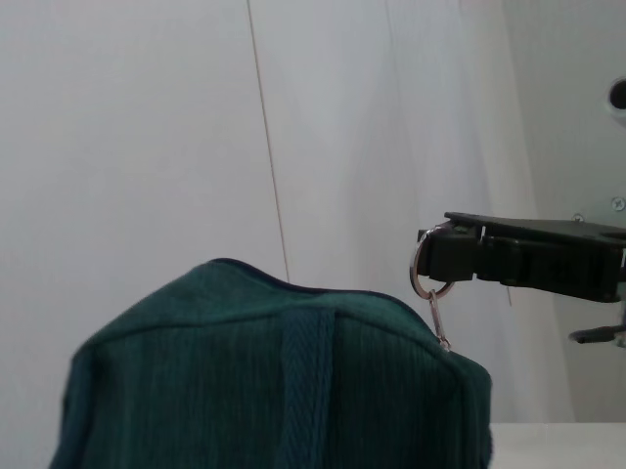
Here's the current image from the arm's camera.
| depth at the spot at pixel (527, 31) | 1.401 metres. |
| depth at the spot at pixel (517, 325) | 1.159 metres. |
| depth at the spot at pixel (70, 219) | 0.444 metres. |
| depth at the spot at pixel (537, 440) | 0.762 metres. |
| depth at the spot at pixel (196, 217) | 0.543 metres. |
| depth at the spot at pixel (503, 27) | 1.397 metres. |
